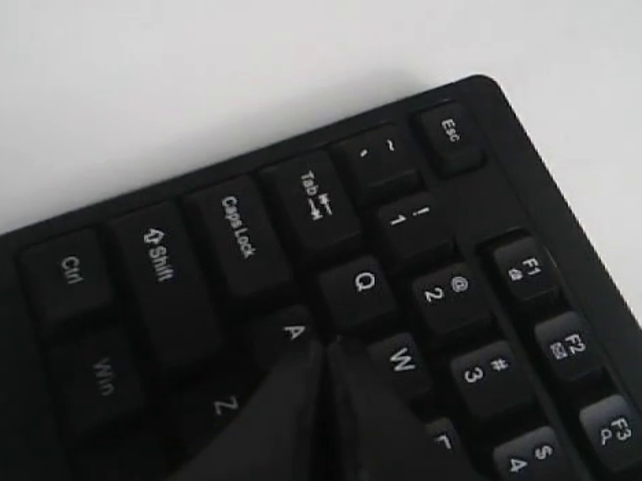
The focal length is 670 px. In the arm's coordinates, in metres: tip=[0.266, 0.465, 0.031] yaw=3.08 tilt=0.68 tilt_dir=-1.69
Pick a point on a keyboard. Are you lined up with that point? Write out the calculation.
Keyboard: pixel (412, 228)
Where the gripper would land if lowered vertically: (309, 433)
Offset right in the image ≈ 0.021 m
Offset up in the image ≈ 0.045 m
Image right, in the arm's axes = (cos(yaw), sin(yaw)) = (cos(3.08), sin(3.08)) = (-0.998, 0.062)
Image up, in the arm's axes = (-sin(yaw), cos(yaw)) = (-0.062, -0.998)
Move = offset right × image right + offset up × image up = 0.021 × (-0.998, 0.062) + 0.045 × (-0.062, -0.998) = (-0.024, -0.044) m
Target = tip + move = (0.266, 0.465) + (-0.024, -0.044) = (0.242, 0.421) m
Distance to move = √((-0.024)² + (-0.044)²) = 0.050 m
Lined up (within 0.02 m)? 0.050 ≥ 0.02, so no
